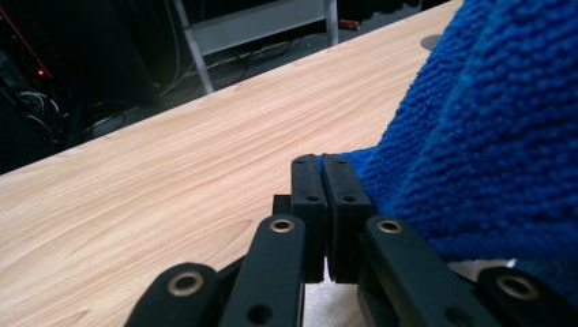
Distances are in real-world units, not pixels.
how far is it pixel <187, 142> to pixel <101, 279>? About 12.2 cm.
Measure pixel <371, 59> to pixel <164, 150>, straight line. About 22.8 cm.
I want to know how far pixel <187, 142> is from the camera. About 25.3 cm.
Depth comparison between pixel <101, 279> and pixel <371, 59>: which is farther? Pixel <371, 59>.
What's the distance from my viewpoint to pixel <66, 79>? About 145.4 cm.
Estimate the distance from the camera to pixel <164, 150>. About 24.9 cm.
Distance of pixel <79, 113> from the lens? About 144.8 cm.
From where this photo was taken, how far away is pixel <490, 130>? About 7.8 cm.
